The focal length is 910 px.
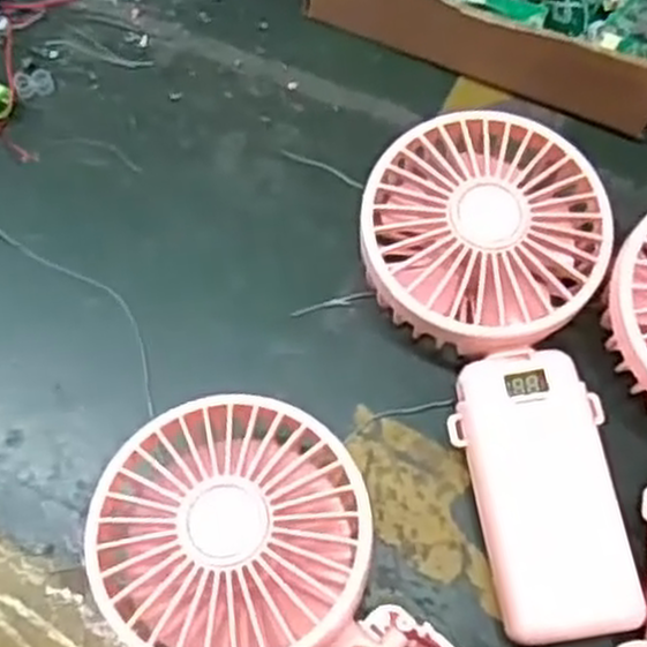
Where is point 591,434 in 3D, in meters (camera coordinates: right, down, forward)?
(0.091, 0.038, 0.316)

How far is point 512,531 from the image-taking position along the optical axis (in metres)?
0.31

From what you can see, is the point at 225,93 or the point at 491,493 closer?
the point at 491,493

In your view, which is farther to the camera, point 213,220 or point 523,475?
point 213,220

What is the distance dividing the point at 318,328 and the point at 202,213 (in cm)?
7.0

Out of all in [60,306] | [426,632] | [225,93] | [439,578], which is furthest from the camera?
[225,93]

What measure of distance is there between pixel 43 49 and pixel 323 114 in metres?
0.13

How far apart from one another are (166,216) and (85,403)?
0.08m

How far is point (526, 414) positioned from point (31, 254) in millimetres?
204

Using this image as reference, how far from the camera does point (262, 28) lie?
0.41m

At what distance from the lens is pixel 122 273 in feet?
1.19

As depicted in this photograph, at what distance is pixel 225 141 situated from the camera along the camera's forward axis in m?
0.39

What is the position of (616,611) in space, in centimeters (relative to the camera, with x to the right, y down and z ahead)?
(9.5, 9.3, 30.2)

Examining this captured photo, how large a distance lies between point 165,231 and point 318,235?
6.3 cm

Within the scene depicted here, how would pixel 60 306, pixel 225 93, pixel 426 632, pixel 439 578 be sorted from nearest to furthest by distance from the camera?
pixel 426 632
pixel 439 578
pixel 60 306
pixel 225 93

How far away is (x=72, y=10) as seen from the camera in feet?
1.35

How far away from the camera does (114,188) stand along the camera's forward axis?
1.240ft

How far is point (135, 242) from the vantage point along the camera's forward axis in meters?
0.37

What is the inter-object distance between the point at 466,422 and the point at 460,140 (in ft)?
0.34

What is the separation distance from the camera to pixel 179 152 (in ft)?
1.26

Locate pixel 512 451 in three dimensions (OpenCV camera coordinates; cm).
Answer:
(6.4, 4.3, 31.4)

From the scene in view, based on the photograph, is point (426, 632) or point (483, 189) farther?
point (483, 189)

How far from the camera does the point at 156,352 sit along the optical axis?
352 millimetres
